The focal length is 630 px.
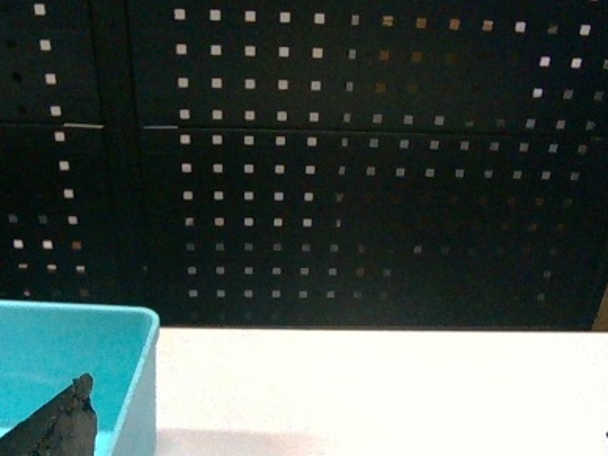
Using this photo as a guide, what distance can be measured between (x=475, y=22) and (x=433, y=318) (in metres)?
0.394

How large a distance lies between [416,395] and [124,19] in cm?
49.1

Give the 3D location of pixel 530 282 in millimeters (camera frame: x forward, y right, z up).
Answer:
(864, 312, -77)

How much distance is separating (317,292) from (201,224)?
18.1cm

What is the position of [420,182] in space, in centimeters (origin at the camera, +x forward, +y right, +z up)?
(79.0, 14.5, 5.6)

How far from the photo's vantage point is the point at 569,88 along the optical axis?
75.3 cm

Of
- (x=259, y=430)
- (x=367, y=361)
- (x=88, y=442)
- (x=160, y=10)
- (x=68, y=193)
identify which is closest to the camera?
(x=88, y=442)

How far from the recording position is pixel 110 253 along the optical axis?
2.638 ft

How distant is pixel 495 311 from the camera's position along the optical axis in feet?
2.889

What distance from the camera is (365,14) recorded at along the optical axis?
69.1cm

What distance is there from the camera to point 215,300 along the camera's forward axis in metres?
0.846

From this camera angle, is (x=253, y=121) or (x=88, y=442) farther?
(x=253, y=121)

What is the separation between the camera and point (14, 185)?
75.5 cm

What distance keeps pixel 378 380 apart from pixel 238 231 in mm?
380

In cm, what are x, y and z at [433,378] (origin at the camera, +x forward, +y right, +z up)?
(46.8, 9.7, -11.4)

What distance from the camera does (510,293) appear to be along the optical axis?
86.9cm

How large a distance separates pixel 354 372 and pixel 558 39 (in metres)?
0.481

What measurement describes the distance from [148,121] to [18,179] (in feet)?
0.584

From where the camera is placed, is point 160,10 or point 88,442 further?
point 160,10

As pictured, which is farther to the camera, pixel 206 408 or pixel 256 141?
pixel 256 141

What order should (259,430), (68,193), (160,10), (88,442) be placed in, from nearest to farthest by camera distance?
(88,442), (259,430), (160,10), (68,193)

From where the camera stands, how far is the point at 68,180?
756 mm

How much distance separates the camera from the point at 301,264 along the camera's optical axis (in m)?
0.827
